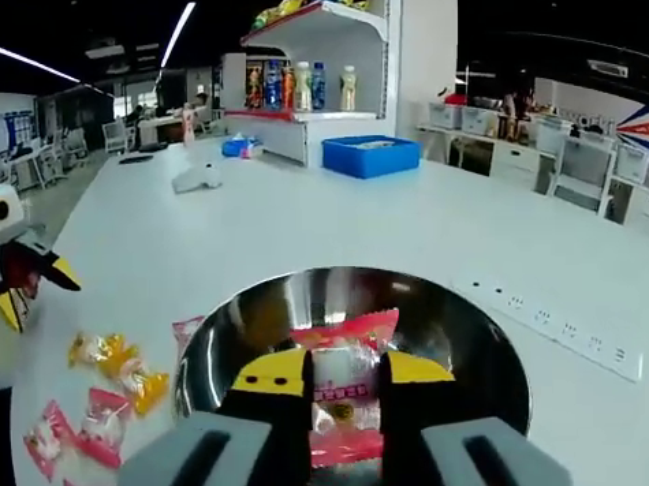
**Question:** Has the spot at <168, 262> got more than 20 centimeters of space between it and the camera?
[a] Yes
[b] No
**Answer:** [a]

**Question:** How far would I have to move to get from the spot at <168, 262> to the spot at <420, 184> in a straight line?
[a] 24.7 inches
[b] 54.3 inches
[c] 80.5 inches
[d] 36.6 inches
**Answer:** [a]

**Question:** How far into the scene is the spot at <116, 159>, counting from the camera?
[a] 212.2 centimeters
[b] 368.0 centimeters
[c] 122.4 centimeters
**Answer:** [c]

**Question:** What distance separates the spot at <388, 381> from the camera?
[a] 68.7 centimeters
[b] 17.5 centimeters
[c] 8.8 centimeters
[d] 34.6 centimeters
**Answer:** [c]

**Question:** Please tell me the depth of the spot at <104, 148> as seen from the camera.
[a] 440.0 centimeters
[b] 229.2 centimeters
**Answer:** [a]

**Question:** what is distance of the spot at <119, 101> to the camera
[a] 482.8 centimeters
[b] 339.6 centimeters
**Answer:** [a]

